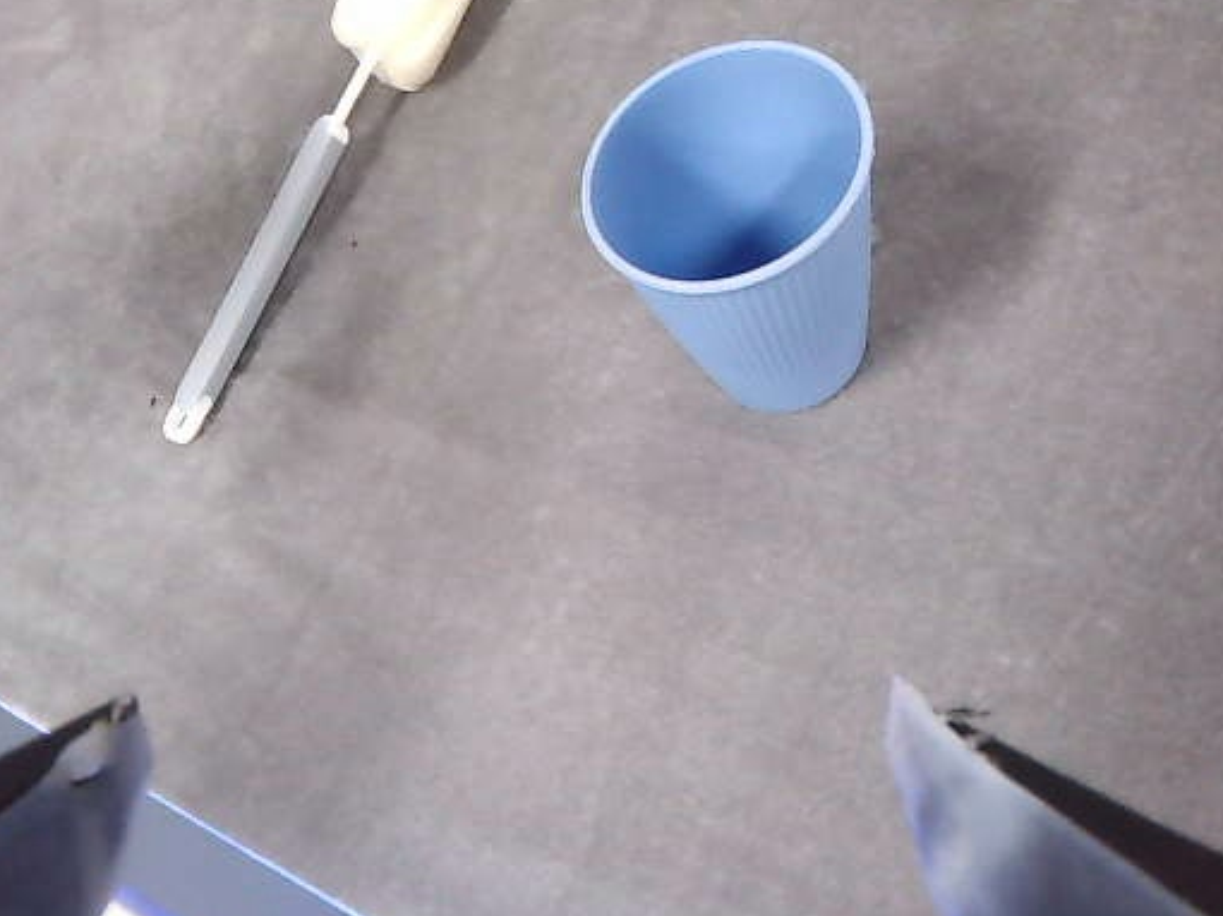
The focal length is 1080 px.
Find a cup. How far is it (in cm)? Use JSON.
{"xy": [739, 219], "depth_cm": 37.9}
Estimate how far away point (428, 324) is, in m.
0.463
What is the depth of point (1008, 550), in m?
0.343
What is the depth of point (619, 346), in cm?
42.3
